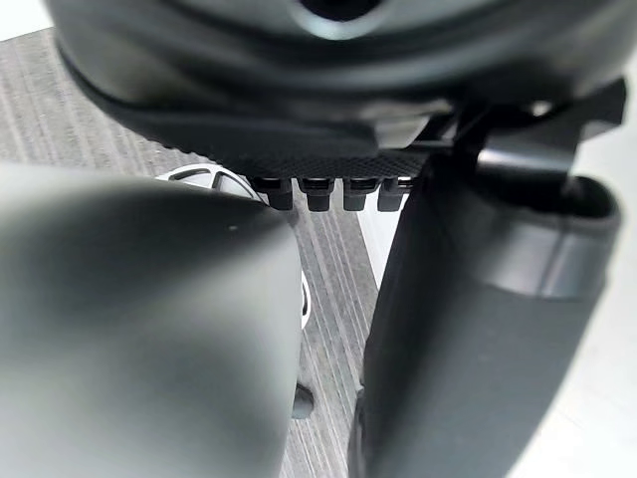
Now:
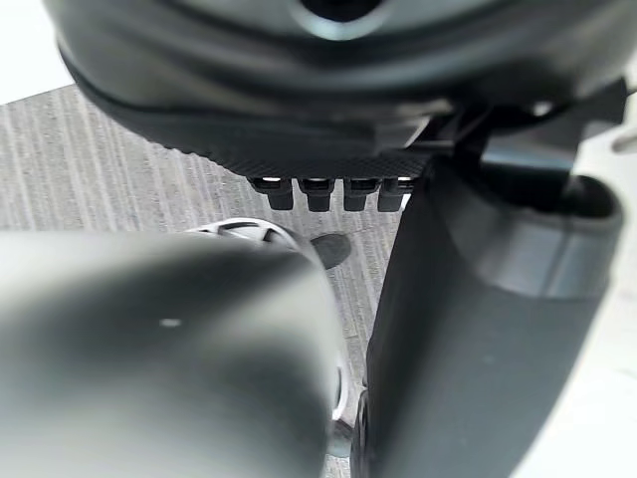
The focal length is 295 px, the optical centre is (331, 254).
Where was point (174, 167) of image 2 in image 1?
[103, 135]
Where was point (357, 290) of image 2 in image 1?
[307, 255]
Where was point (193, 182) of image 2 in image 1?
[125, 151]
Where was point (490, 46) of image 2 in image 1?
on the gripper
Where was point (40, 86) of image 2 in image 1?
out of view
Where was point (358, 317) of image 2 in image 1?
[309, 281]
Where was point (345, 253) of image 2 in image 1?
[292, 219]
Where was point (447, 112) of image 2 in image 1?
on the gripper
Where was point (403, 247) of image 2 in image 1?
on the gripper
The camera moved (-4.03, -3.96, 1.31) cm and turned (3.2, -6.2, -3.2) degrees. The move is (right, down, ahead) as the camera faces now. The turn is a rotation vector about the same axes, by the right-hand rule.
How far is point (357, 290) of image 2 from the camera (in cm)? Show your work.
Match in image 1: (307, 255)
Lens distortion: small
With the camera's turn undone = (307, 255) rotated by (-3.2, 6.2, 3.2) degrees = (338, 271)
Parallax in x = 338 − 357 = -19 px
Pixels from centre = 338 − 331 = 7 px
Depth = (focal length × move right − pixels from centre × move ahead) / parallax = (295 × (-4.03) − 7 × 1.31) / (-19) = (-1188.85 − 9.17) / (-19) = -1198.02 / (-19) = 63.1 cm
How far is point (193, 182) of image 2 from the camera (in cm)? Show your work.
Match in image 1: (125, 151)
Lens distortion: small
With the camera's turn undone = (125, 151) rotated by (-3.2, 6.2, 3.2) degrees = (177, 166)
Parallax in x = 177 − 193 = -16 px
Pixels from centre = 177 − 331 = -154 px
Depth = (focal length × move right − pixels from centre × move ahead) / parallax = (295 × (-4.03) − (-154) × 1.31) / (-16) = (-1188.85 − (-201.74)) / (-16) = -987.11 / (-16) = 61.7 cm
